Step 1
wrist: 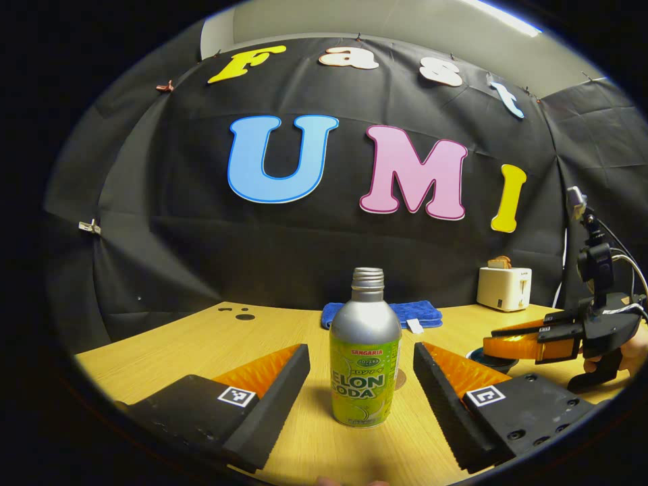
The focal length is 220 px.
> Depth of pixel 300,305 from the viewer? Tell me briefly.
The camera is separated from pixel 300,305 by 23.9 in.
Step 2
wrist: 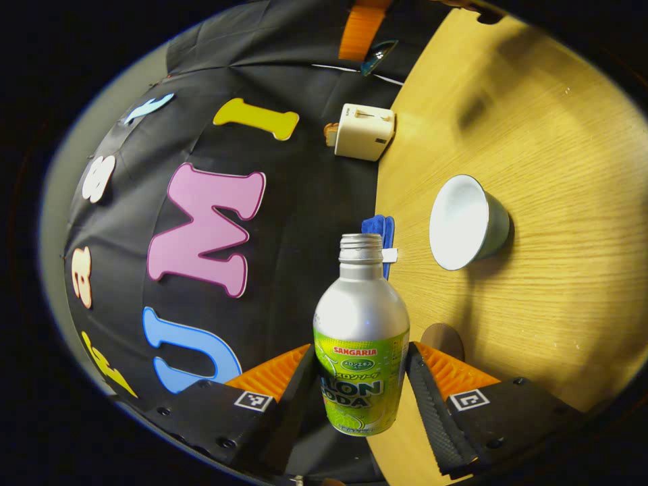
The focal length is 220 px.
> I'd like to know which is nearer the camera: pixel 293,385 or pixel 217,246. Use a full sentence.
Comparing pixel 293,385 with pixel 217,246, the nearer to the camera is pixel 293,385.
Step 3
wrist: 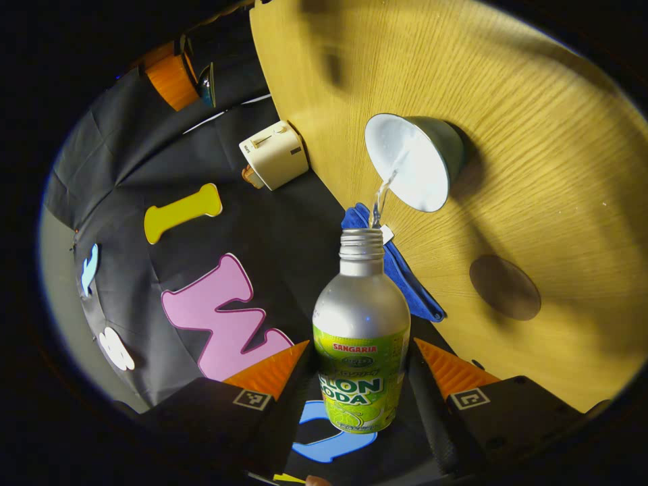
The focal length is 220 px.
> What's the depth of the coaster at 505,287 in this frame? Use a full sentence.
The z-distance from the camera to the coaster at 505,287 is 6.1 in.
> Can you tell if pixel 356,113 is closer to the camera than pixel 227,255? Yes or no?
Yes.
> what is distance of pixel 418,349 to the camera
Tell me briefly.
In camera coordinates, pixel 418,349 has a depth of 4.4 in.
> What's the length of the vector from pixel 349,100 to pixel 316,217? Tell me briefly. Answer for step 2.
Pixel 349,100 and pixel 316,217 are 18.5 in apart.
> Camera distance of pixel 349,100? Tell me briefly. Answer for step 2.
Pixel 349,100 sits 22.5 in from the camera.
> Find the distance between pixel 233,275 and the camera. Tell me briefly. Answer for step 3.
The range from the camera to pixel 233,275 is 19.7 in.
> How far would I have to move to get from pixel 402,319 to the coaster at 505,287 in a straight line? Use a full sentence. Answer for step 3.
Going straight from pixel 402,319 to the coaster at 505,287 covers 5.6 in.
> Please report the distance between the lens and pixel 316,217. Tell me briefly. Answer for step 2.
The photo places pixel 316,217 at a depth of 22.3 in.
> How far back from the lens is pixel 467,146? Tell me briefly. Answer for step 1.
In camera coordinates, pixel 467,146 has a depth of 22.0 in.
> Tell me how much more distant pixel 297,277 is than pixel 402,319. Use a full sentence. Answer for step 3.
The depth offset of pixel 297,277 relative to pixel 402,319 is 16.2 in.
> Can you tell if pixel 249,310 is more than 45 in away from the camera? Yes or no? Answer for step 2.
No.
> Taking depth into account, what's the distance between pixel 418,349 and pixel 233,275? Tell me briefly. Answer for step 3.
Straight-line distance, pixel 418,349 to pixel 233,275: 19.0 in.
